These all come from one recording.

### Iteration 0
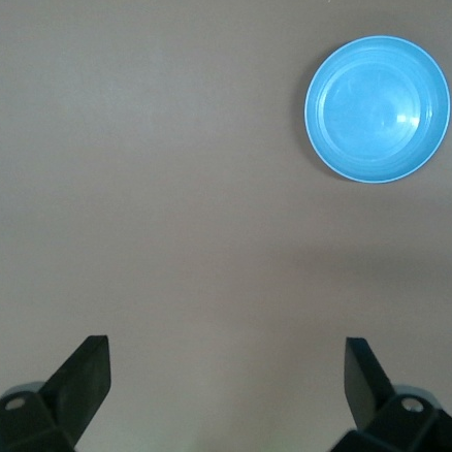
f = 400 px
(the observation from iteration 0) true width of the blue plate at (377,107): 19.9 centimeters

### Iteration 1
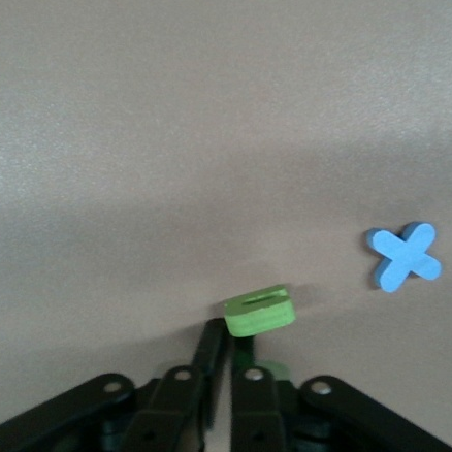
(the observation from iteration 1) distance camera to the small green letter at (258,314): 13.5 centimeters
